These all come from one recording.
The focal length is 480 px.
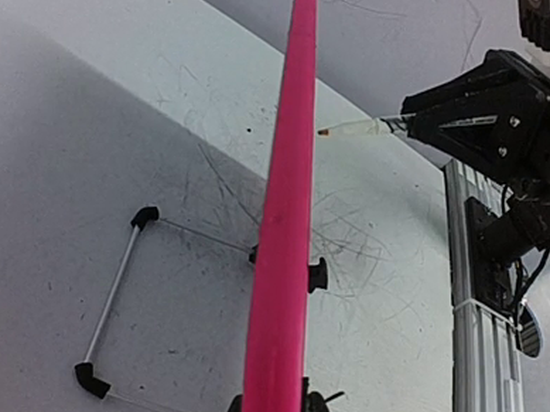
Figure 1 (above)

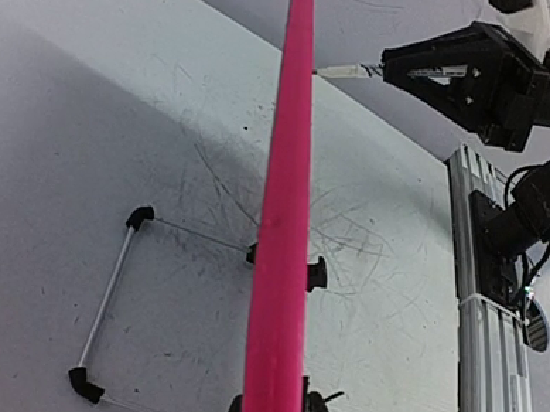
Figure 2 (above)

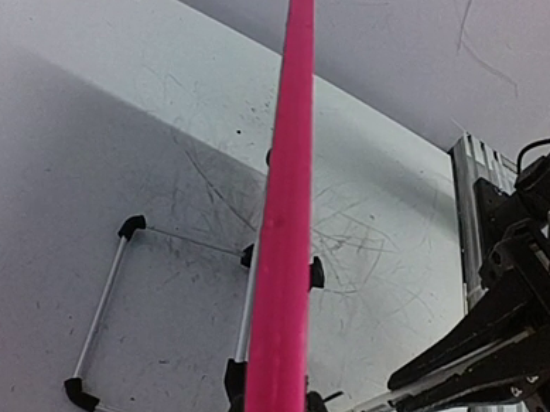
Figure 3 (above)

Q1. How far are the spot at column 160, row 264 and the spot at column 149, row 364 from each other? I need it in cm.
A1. Approximately 8.4 cm.

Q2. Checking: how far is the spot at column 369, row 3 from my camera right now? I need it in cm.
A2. Approximately 61.9 cm.

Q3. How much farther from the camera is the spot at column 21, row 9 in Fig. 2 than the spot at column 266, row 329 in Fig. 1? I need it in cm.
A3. 38.1 cm.

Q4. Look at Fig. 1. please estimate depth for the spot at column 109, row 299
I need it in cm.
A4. Approximately 31.6 cm.

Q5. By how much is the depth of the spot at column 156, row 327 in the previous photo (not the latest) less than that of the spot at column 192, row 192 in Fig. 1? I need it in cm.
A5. 9.5 cm.

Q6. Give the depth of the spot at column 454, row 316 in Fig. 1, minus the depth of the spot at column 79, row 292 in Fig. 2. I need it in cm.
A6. 21.3 cm.

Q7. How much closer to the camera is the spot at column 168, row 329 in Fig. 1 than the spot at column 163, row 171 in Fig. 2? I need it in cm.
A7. 8.4 cm.

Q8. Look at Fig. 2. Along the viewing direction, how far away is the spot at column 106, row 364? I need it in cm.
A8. Approximately 29.0 cm.

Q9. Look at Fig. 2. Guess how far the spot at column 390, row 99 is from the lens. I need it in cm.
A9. Approximately 68.9 cm.

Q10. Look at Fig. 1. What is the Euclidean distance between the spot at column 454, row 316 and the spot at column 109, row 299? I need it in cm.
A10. Approximately 38.7 cm.

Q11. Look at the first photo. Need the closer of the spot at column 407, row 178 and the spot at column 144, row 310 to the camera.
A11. The spot at column 144, row 310.

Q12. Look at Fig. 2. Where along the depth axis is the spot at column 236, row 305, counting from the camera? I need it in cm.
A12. Approximately 37.2 cm.

